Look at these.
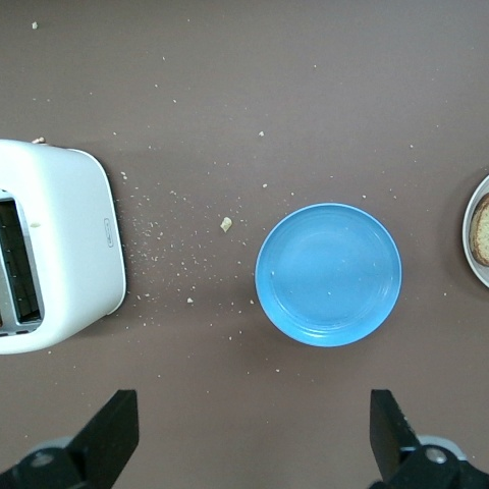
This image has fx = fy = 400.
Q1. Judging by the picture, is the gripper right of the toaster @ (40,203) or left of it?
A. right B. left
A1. A. right

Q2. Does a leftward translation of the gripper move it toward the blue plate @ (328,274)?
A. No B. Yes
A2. A. No

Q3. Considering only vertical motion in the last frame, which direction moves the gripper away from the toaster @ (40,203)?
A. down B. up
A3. A. down

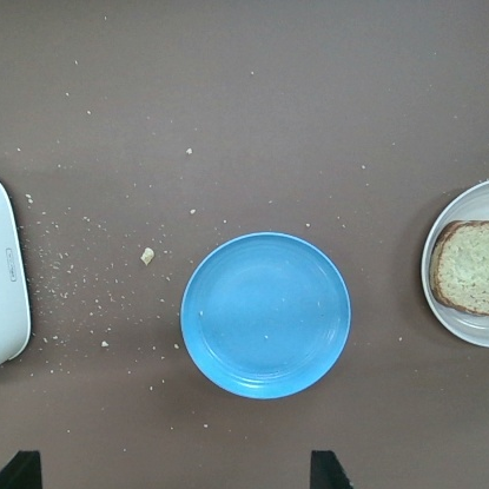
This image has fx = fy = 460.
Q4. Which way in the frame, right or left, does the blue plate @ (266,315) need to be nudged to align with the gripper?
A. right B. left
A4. B. left

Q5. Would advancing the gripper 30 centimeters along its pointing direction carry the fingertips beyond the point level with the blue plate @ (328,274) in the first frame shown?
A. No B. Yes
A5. A. No

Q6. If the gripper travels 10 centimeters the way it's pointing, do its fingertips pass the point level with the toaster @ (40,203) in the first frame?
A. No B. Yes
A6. A. No

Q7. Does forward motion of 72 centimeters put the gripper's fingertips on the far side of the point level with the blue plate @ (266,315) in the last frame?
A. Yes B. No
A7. A. Yes

